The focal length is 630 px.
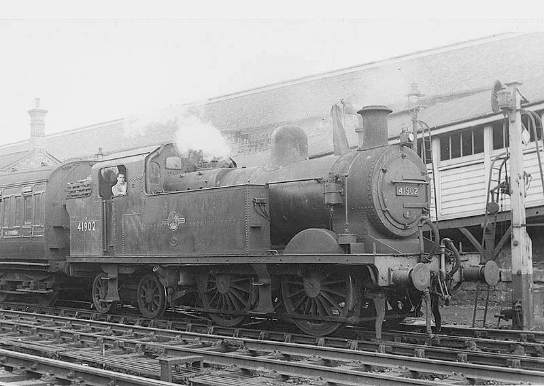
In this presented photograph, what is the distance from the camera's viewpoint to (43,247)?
12961mm

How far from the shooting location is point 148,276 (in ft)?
35.2

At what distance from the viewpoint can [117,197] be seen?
1112 cm

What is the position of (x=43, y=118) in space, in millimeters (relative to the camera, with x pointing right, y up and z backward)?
(-12892, 4208, -35688)

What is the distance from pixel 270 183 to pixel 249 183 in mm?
337

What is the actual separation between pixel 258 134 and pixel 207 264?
16425 mm

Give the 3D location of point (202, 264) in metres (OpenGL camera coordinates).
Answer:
(-1.04, -1.06, -9.44)

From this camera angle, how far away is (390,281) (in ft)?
25.5

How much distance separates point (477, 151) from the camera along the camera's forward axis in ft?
42.3

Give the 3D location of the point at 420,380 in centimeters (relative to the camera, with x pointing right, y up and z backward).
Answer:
(130, -165, -554)

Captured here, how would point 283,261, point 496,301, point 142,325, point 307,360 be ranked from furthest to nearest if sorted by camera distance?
1. point 496,301
2. point 142,325
3. point 283,261
4. point 307,360

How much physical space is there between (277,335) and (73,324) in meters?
3.70

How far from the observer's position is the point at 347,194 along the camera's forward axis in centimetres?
841

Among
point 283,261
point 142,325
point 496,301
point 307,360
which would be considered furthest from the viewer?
point 496,301

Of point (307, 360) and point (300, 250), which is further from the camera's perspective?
point (300, 250)

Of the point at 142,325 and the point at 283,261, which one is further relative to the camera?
the point at 142,325

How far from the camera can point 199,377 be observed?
20.1 ft

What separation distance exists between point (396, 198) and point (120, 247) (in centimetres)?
505

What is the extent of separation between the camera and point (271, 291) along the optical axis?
8984mm

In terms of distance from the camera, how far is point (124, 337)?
8.88 metres

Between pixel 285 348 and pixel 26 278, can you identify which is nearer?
pixel 285 348

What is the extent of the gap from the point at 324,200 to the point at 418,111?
31.2 feet

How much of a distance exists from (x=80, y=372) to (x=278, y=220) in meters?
3.87
